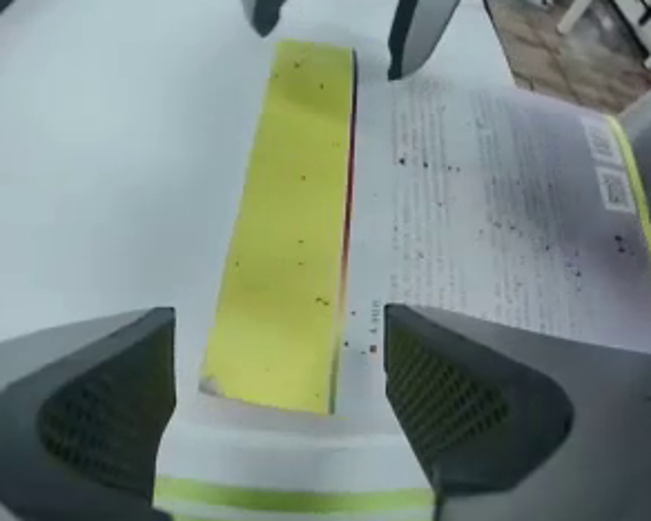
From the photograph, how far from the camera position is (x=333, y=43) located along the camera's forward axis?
183mm

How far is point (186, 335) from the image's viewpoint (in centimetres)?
12.7

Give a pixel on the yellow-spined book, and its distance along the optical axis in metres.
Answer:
[290, 228], 0.131 metres

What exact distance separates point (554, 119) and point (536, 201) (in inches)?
3.13

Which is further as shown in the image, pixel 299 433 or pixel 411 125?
pixel 411 125

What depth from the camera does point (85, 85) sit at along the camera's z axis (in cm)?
13.5

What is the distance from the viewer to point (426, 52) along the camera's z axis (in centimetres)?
10.6

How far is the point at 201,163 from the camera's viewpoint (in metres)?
0.143

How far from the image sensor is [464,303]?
6.39 inches

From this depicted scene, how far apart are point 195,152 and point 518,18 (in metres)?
2.283

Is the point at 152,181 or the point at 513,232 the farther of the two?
the point at 513,232

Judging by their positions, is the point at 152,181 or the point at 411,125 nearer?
the point at 152,181

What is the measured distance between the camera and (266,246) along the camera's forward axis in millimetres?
127

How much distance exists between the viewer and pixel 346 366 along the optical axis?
14.2 cm

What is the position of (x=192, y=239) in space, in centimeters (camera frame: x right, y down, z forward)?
(-5.5, -0.7, 13.5)

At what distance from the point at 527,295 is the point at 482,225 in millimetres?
43

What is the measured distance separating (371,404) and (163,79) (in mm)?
184

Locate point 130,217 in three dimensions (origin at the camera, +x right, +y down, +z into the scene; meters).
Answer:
(-0.082, -0.015, 0.130)
